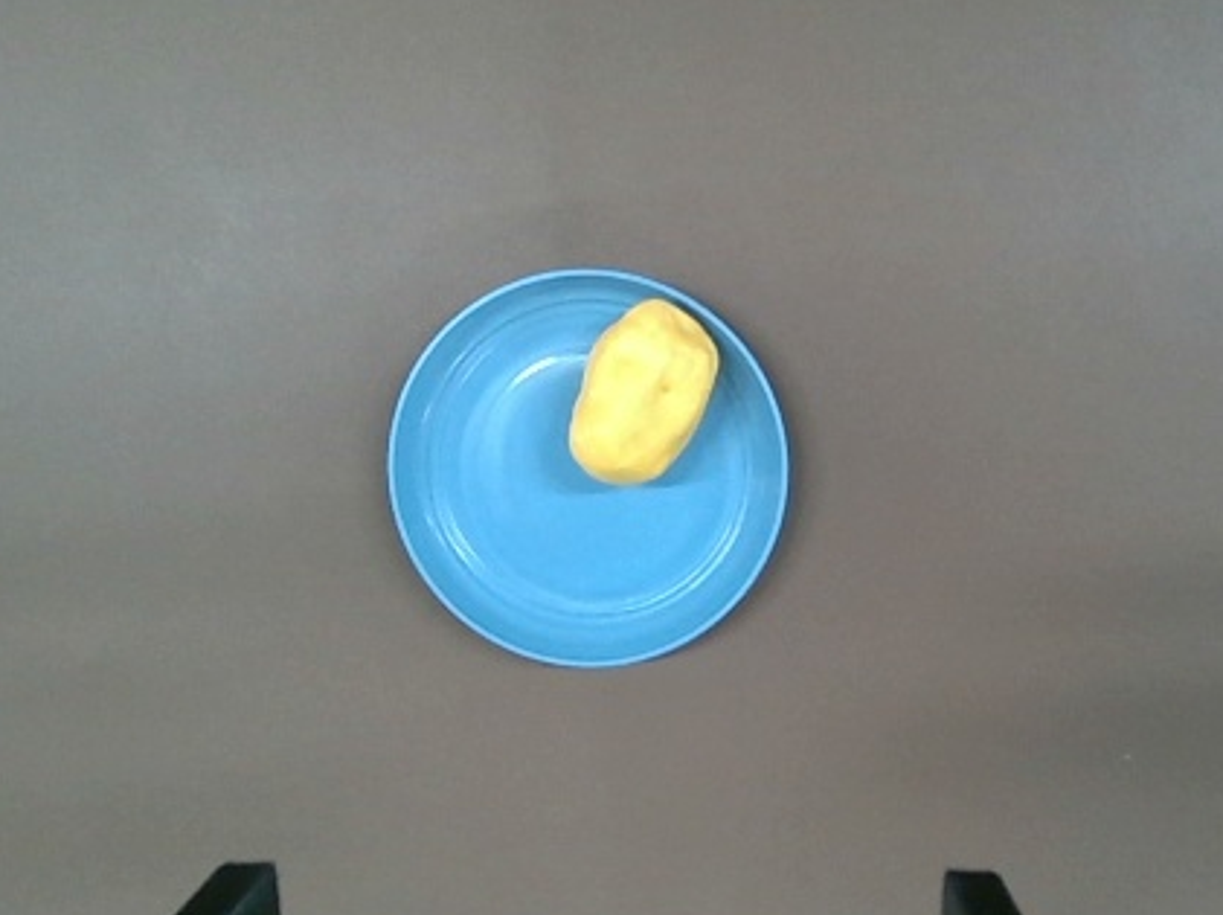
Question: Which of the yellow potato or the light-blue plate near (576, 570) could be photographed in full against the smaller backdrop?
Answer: The yellow potato

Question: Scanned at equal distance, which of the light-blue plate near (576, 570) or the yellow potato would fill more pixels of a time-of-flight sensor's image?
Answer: The light-blue plate

